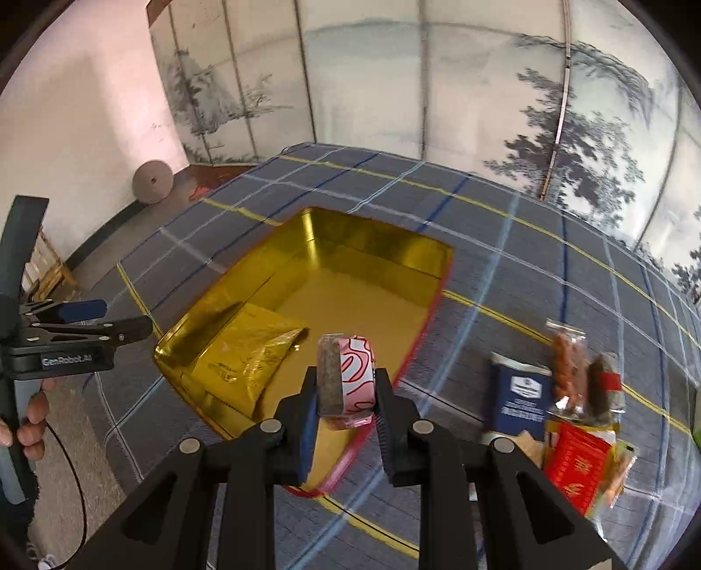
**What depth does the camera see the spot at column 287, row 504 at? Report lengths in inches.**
5.8 inches

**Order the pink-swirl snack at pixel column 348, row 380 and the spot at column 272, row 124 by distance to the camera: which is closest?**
the pink-swirl snack at pixel column 348, row 380

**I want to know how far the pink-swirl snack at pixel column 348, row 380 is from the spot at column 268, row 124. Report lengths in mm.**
1471 millimetres

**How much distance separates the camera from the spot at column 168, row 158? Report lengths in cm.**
213.4 centimetres

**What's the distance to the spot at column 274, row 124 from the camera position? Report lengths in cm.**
112.1 centimetres

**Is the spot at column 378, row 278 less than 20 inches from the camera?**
yes

